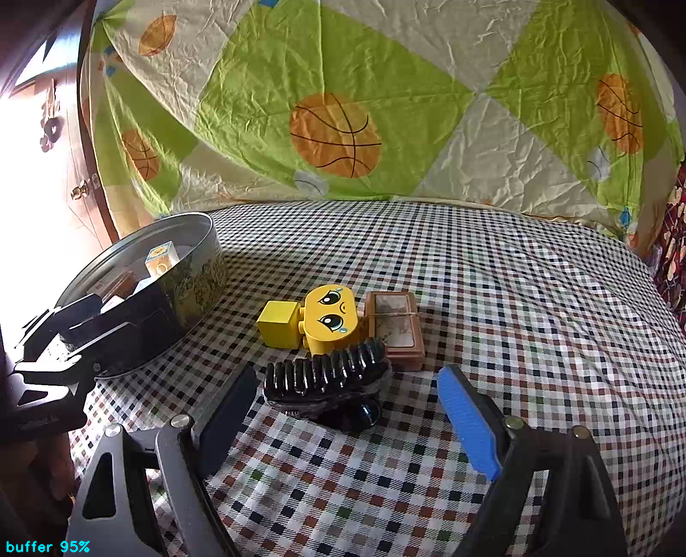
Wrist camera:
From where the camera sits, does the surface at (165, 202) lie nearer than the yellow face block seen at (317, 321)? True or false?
False
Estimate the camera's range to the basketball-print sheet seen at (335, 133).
~0.376 m
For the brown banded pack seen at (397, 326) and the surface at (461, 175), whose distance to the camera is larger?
The surface at (461, 175)
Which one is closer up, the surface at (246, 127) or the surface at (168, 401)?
The surface at (168, 401)
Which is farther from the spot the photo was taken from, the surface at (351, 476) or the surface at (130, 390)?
The surface at (130, 390)
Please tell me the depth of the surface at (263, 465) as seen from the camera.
~0.127 m
